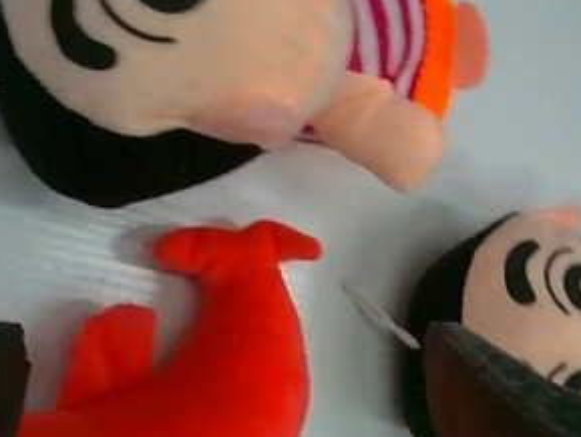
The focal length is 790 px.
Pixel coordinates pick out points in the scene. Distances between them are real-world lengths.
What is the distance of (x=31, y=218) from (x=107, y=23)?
10.0cm

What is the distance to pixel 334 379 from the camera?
33.6cm

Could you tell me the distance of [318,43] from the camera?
21.2 centimetres

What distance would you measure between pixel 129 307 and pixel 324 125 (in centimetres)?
8.9

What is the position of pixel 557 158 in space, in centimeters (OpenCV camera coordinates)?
(13.9, -3.1, 41.9)

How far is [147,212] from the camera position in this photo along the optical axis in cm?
28.9

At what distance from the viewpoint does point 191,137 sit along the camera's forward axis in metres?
0.21

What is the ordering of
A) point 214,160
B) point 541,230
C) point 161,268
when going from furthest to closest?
point 541,230 → point 161,268 → point 214,160

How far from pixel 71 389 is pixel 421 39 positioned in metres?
0.16

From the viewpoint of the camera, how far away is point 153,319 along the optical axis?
264mm

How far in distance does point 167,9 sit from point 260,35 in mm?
24

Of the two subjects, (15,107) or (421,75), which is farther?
(421,75)

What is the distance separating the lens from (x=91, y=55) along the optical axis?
19.1 centimetres

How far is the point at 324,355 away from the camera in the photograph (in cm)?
33.4

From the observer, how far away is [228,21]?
19.6cm

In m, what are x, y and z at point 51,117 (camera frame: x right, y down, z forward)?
(-0.064, -0.027, 0.207)

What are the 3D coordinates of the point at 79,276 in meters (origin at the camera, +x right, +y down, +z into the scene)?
(-0.075, 0.021, 0.275)

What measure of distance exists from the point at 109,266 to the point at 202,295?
1.51 inches

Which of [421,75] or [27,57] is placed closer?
[27,57]

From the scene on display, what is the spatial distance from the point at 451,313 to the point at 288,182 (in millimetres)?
84

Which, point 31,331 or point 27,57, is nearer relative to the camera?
point 27,57

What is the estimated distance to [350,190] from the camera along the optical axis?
13.47 inches

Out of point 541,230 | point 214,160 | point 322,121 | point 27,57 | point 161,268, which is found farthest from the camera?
point 541,230
